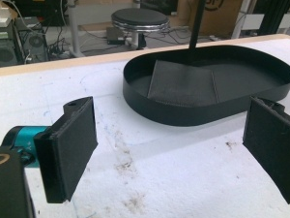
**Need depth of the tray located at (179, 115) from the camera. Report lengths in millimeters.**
246 millimeters.

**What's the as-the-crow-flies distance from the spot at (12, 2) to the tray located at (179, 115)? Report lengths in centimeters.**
255.7 centimeters.

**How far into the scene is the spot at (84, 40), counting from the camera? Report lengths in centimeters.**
220.0 centimeters.

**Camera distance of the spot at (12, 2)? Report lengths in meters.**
2.121 meters.

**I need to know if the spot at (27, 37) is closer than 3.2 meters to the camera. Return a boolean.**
True

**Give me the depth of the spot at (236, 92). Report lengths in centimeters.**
32.9 centimeters.

